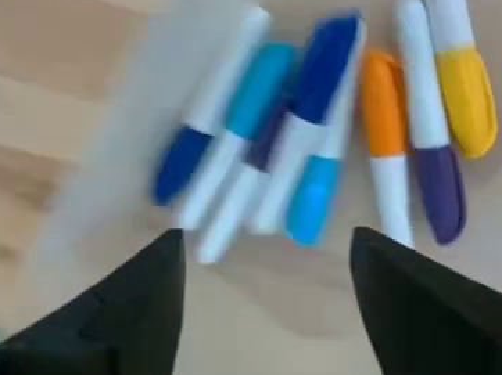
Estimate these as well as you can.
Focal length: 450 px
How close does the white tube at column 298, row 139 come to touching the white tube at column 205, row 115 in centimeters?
About 2 centimetres.
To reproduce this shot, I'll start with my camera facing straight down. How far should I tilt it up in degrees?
About 21°.
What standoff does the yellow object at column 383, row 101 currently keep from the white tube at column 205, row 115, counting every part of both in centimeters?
About 4 centimetres.
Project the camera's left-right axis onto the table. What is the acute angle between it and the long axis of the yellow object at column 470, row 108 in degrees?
About 71°.
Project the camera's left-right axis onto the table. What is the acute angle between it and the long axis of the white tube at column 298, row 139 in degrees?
About 68°.
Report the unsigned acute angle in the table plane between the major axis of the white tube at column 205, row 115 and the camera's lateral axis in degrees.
About 64°.
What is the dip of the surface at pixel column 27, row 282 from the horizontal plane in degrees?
About 0°.
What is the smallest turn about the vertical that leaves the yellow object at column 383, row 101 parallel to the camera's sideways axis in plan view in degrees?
About 79°.
